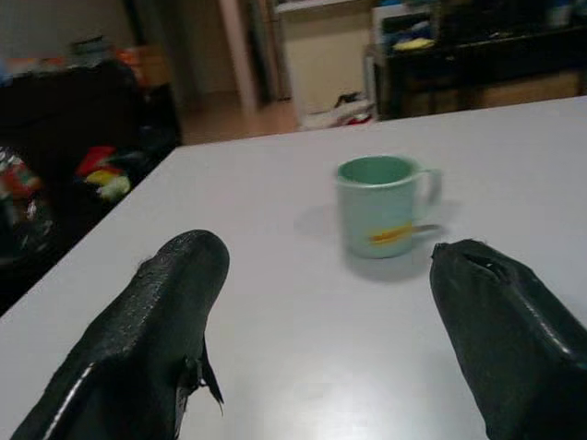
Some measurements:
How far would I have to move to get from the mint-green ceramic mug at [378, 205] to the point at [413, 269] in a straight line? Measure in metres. 0.072
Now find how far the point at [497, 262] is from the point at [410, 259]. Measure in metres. 0.289
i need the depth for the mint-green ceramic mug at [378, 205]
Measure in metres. 0.324
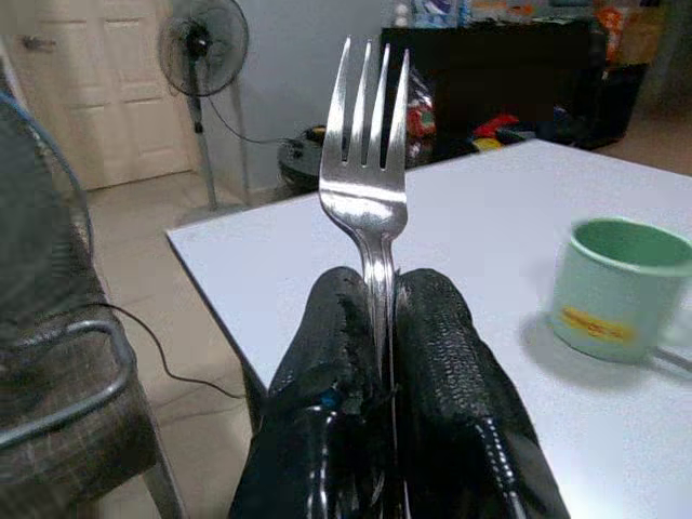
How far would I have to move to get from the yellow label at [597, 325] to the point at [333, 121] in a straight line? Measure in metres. 0.267
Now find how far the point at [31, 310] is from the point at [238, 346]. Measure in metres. 0.545
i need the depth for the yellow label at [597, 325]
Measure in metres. 0.305
